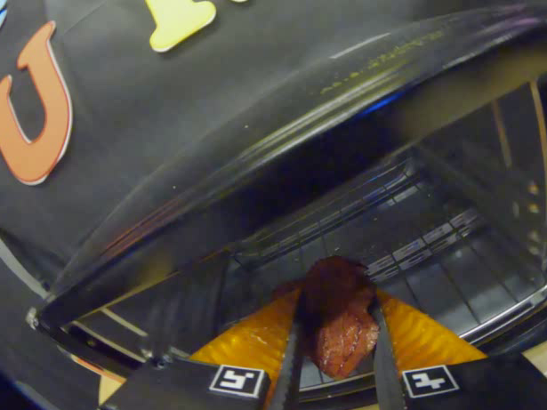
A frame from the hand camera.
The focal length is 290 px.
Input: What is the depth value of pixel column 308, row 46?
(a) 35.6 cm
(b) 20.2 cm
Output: a
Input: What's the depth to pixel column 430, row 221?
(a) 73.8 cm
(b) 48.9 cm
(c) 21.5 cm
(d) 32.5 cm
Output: c
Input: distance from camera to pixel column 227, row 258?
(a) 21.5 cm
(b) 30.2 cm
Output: b
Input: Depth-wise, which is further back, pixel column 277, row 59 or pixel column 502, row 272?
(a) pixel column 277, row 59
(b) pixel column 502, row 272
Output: a
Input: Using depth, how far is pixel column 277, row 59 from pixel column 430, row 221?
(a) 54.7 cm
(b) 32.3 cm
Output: b
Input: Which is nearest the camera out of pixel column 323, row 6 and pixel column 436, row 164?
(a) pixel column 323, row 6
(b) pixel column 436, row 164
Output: b
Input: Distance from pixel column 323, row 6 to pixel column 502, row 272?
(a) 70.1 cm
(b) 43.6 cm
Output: b
